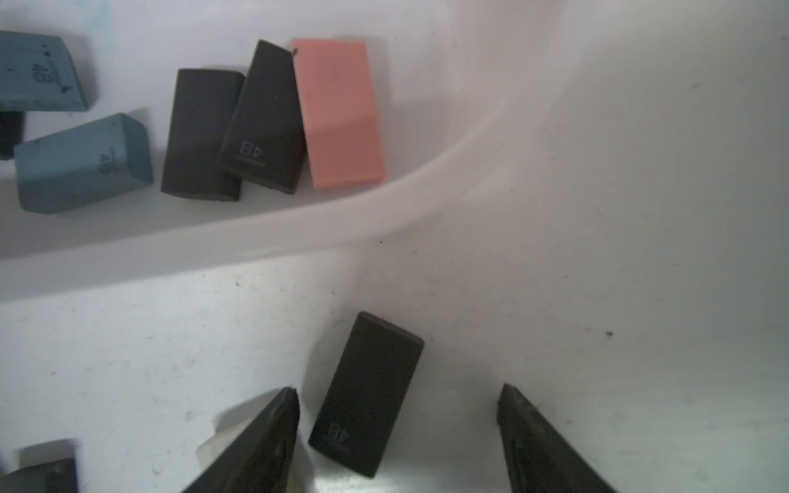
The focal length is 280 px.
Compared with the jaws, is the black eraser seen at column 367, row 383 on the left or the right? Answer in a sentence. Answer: With the gripper as reference, the black eraser seen at column 367, row 383 sits to the left.
